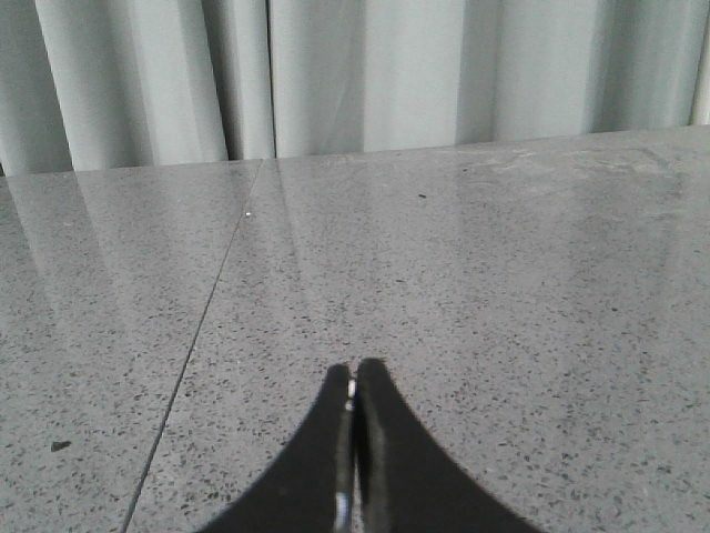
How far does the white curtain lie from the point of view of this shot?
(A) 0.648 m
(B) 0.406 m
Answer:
(A) 0.648 m
